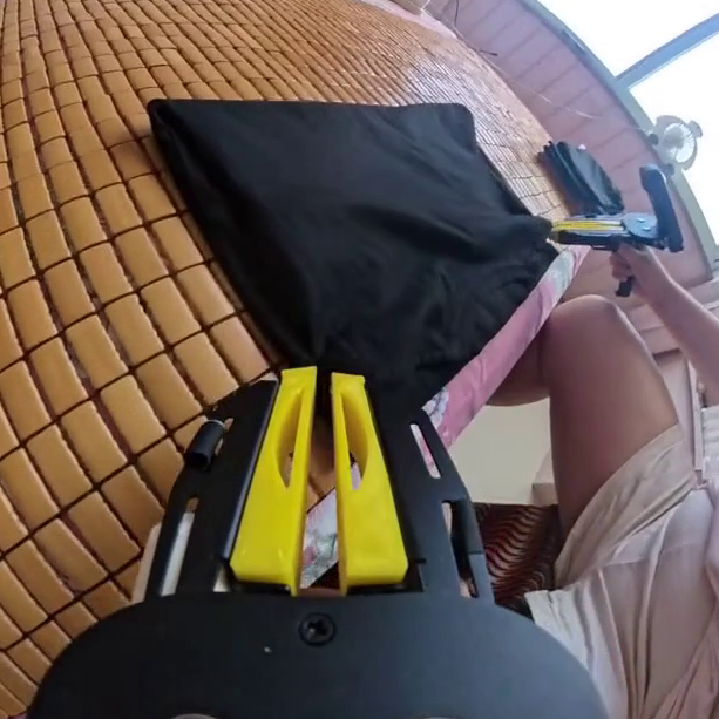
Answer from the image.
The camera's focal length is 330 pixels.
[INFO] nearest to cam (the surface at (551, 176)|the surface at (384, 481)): surface at (384, 481)
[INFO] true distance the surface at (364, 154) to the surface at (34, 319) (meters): 0.330
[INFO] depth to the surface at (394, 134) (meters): 0.360
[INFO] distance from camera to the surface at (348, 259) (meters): 0.264
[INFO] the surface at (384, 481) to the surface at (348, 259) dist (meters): 0.215
